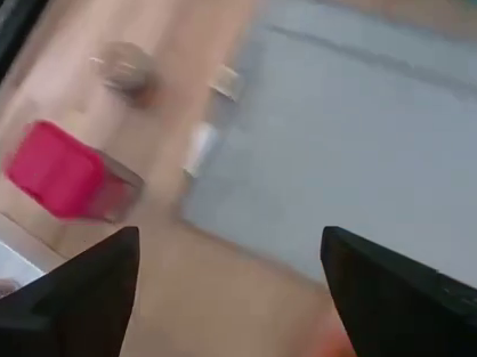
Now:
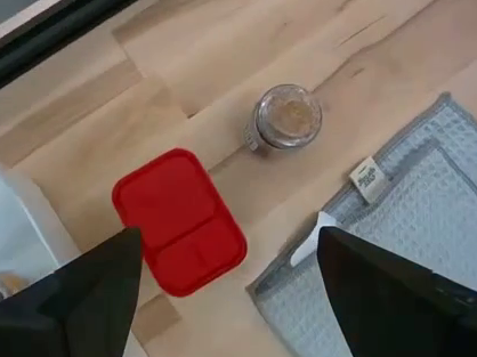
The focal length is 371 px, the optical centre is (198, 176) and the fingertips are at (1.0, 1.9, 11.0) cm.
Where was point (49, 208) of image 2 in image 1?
[16, 226]
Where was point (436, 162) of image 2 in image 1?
[278, 40]
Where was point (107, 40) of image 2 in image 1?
[10, 90]
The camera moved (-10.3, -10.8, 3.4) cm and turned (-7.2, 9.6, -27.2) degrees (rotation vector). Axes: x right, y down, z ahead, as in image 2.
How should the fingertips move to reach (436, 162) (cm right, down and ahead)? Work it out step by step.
In image 1: (278, 40)
Lens distortion: small
Corrected for the turn = (278, 40) rotated by (7.2, -9.6, 27.2) degrees = (283, 31)
Shift in x = 283 − 436 = -153 px
Pixels from centre = 283 − 198 = 85 px
Depth = (focal length × move right − pixels from centre × move ahead) / shift = (371 × (-10.3) − 85 × 3.4) / (-153) = (-3821.3 − 289) / (-153) = -4110.3 / (-153) = 26.9 cm
Right of the camera ≈ 17.5 cm
Down from the camera ≈ -1.0 cm
Offset = (right, down, depth) − fingertips = (17.5, -1.0, 26.9) − (1.0, 1.9, 11.0) = (16.5, -2.9, 15.9) cm
Between the fingers? no
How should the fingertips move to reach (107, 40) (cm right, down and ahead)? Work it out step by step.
In image 1: (10, 90)
Lens distortion: small
Corrected for the turn = (10, 90) rotated by (7.2, -9.6, 27.2) degrees = (-3, -77)
Shift in y = -77 − 40 = -117 px
Pixels from centre = -77 − 176 = -253 px
Depth = (focal length × move down − pixels from centre × move ahead) / shift = (371 × (-10.8) − (-253) × 3.4) / (-117) = (-4006.8 − (-860.2)) / (-117) = -3146.6 / (-117) = 26.9 cm
Right of the camera = (x − centre x) × depth / focal length = (107 − 198) × 26.9 / 371 = -6.6 cm
Down from the camera = (y − centre y) × depth / focal length = (40 − 176) × 26.9 / 371 = -9.9 cm
Offset = (right, down, depth) − fingertips = (-6.6, -9.9, 26.9) − (1.0, 1.9, 11.0) = (-7.6, -11.8, 15.9) cm
Between the fingers? no
